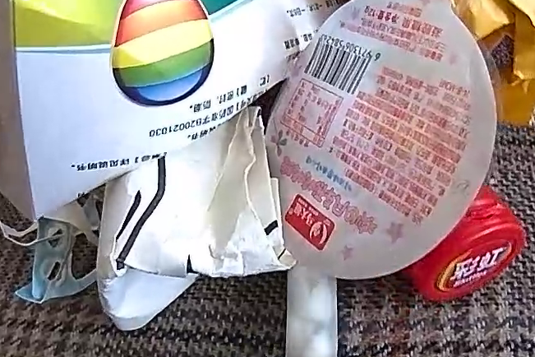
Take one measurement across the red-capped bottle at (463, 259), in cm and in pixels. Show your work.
Physical size ≈ 3.1 cm
Opposite edges: (427, 298), (510, 210)
Size in pixels = √((510 - 427)² + (298 - 210)²) = 121 px
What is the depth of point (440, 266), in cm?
11.7
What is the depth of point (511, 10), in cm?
11.7
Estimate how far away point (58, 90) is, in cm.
8.3
